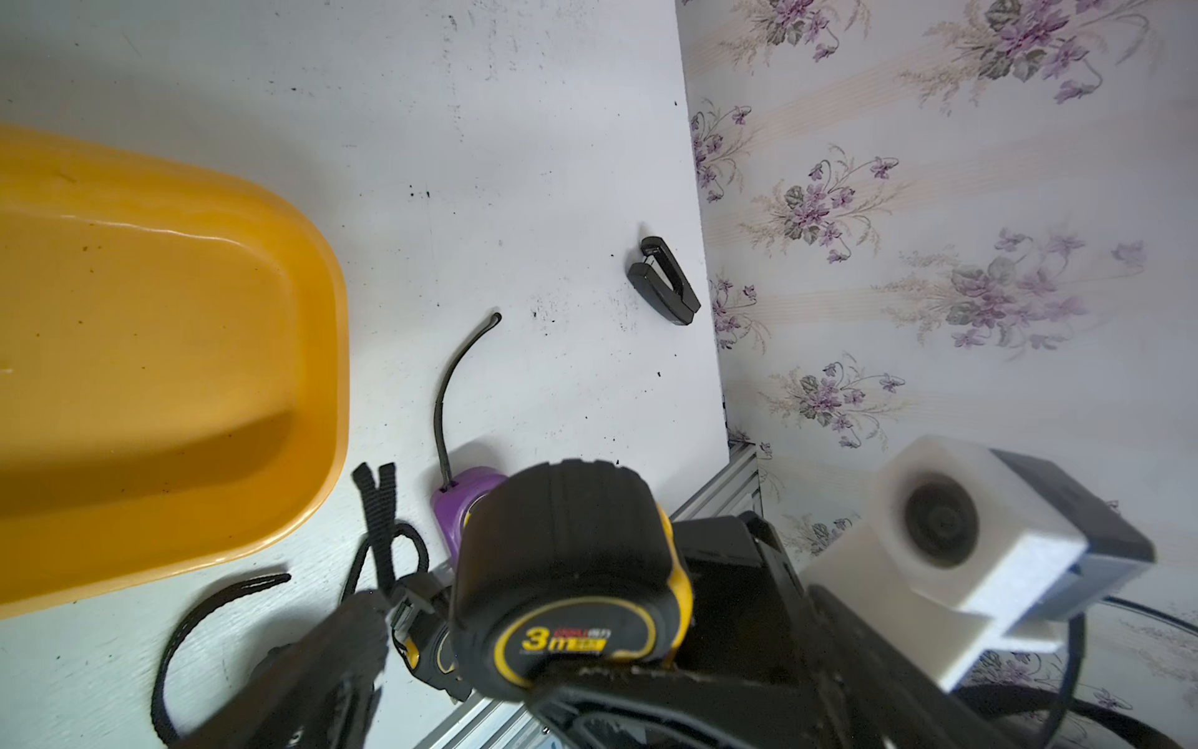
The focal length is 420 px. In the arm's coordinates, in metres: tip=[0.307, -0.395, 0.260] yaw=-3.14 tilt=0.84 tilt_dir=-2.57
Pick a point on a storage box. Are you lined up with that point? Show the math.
Storage box: pixel (162, 338)
Going straight down, the gripper lands at: (334, 435)
Offset right in the image ≈ -0.077 m
Offset up in the image ≈ 0.059 m
Image right, in the arm's axes = (cos(yaw), sin(yaw)) = (cos(-3.14), sin(-3.14)) = (-1.000, -0.002)
Image up, in the arm's axes = (-sin(yaw), cos(yaw)) = (0.002, -1.000)
Move = offset right × image right + offset up × image up = -0.077 × (-1.000, -0.002) + 0.059 × (0.002, -1.000) = (0.077, -0.059) m
Target = tip + move = (0.307, -0.395) + (0.077, -0.059) = (0.384, -0.454) m
Distance to move = √(0.077² + (-0.059)²) = 0.097 m
Lined up (within 0.02 m)? 0.097 ≥ 0.02, so no
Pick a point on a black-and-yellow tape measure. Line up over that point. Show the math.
Black-and-yellow tape measure: pixel (571, 571)
Going straight down, the gripper lands at: (334, 435)
Offset right in the image ≈ -0.004 m
Offset up in the image ≈ 0.009 m (measured in the arm's xy plane; from this camera angle, the point appears below the landing spot)
Image right, in the arm's axes = (cos(yaw), sin(yaw)) = (cos(-3.14), sin(-3.14)) = (-1.000, -0.002)
Image up, in the arm's axes = (-sin(yaw), cos(yaw)) = (0.002, -1.000)
Move = offset right × image right + offset up × image up = -0.004 × (-1.000, -0.002) + 0.009 × (0.002, -1.000) = (0.004, -0.009) m
Target = tip + move = (0.307, -0.395) + (0.004, -0.009) = (0.311, -0.404) m
Distance to move = √(0.004² + (-0.009)²) = 0.010 m
Lined up already (within 0.02 m)? 0.010 < 0.02, so yes
